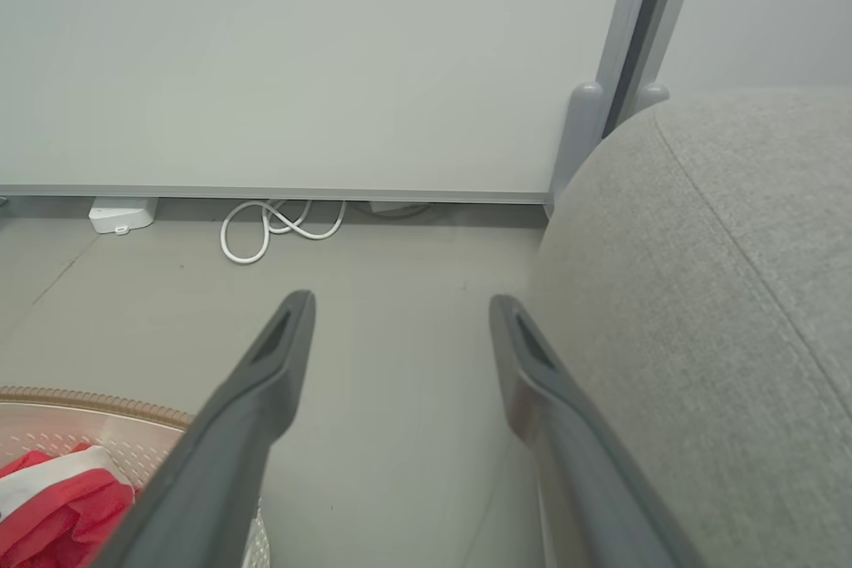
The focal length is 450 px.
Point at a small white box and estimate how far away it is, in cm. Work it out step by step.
Pixel: (120, 214)
Endpoints: (89, 215), (153, 216)
Span in pixels = sqrt((153 - 89)**2 + (216 - 215)**2) = 64 px
Actual span ~ 10.0 cm
Depth = focal length * actual span / span in pixels = 450 * 10.0 / 64 = 70.3 cm
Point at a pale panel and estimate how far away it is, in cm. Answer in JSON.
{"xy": [282, 70], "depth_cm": 56.3}
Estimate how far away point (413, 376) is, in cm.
53.8
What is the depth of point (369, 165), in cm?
65.1
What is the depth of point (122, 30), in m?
0.538
